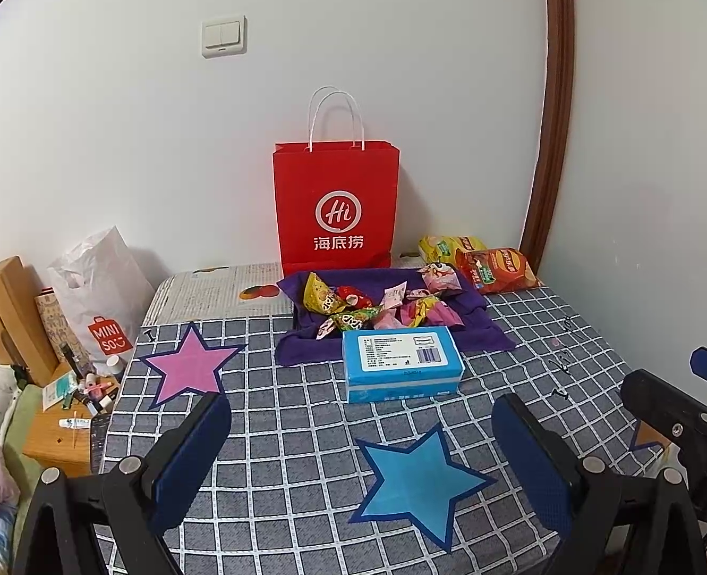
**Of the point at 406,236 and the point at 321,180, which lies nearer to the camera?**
point at 321,180

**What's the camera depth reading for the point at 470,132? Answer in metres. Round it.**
0.68

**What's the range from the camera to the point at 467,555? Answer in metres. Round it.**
0.23

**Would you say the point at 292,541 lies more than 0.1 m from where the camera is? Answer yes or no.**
Yes

